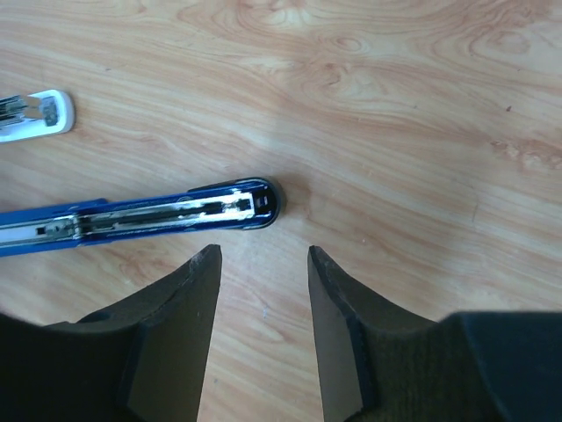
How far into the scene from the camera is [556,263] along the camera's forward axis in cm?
16.0

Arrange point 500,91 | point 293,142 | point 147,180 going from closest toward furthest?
point 500,91, point 293,142, point 147,180

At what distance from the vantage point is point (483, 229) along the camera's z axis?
0.168 meters

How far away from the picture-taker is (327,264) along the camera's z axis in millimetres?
118

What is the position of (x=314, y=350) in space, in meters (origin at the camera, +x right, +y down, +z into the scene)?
(0.022, 0.085, 0.205)

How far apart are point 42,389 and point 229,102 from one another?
0.605 ft

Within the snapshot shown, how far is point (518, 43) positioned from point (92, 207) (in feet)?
0.817

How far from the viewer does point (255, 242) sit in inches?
8.27

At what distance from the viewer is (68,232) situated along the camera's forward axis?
0.740 feet

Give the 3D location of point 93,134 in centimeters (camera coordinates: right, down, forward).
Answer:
(-13.3, -5.3, 24.3)

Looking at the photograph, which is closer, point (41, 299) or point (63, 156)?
point (63, 156)

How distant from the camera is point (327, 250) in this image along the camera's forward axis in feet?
0.642

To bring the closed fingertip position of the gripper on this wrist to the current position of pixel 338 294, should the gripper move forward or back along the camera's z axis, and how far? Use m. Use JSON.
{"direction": "back", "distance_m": 0.058}

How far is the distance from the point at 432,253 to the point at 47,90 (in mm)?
272

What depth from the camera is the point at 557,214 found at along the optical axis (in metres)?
0.157

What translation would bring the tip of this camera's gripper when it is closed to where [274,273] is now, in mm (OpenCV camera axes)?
(4, 20, 59)

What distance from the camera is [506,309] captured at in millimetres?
168

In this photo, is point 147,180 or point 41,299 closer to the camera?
point 147,180

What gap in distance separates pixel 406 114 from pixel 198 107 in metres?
0.122

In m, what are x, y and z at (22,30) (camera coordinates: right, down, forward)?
(-0.192, -0.134, 0.255)

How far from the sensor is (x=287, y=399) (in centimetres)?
21.5

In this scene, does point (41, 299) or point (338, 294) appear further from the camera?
point (41, 299)

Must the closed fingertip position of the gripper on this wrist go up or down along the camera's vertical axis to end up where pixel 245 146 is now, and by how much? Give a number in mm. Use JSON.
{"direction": "up", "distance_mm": 57}

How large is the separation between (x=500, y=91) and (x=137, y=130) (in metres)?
0.212

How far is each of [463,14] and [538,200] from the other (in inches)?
3.73

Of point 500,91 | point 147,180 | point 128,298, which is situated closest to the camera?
point 128,298

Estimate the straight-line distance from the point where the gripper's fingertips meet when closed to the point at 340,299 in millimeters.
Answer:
66
